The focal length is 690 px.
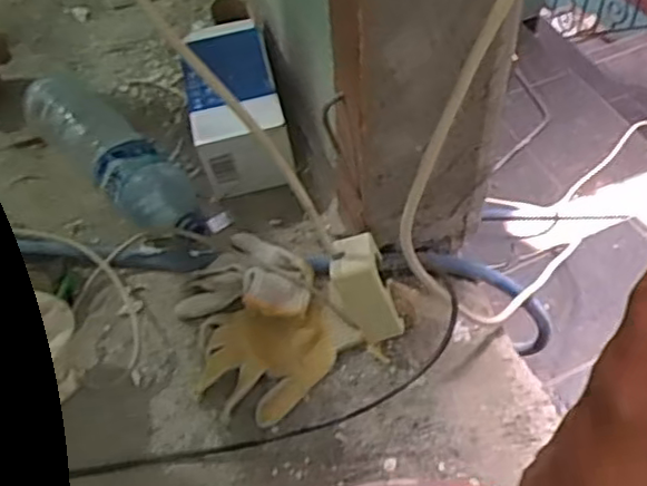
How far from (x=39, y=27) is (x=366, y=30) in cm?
75.3

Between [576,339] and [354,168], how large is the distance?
620 mm

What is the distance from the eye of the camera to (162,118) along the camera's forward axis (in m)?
0.965

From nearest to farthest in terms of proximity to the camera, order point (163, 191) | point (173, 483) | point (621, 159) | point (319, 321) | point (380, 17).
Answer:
point (380, 17) < point (173, 483) < point (319, 321) < point (163, 191) < point (621, 159)

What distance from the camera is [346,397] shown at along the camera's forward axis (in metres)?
0.707

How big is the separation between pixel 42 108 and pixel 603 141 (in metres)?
1.270

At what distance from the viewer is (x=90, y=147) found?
868 millimetres

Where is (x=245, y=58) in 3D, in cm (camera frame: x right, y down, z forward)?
(-9.6, -22.8, 85.7)

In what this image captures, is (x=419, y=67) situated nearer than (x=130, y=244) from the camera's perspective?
Yes

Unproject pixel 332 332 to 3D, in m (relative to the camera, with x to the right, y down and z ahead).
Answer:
(0.009, 0.095, 0.737)

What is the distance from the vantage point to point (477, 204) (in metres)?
0.768

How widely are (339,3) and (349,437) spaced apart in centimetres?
40.2

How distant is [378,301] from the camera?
2.242ft

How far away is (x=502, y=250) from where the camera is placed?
149.6 cm

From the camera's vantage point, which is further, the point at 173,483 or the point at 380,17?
the point at 173,483

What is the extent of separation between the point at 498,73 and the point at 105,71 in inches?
24.79

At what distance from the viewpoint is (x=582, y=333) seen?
1113 millimetres

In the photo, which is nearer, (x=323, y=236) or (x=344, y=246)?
(x=344, y=246)

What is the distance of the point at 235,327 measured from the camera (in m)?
0.723

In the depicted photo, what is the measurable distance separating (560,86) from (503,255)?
53.8cm

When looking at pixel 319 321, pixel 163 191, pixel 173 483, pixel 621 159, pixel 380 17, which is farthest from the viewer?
pixel 621 159

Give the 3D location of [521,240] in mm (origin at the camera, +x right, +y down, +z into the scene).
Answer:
(433, -6, 1515)

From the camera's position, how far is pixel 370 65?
0.562 meters
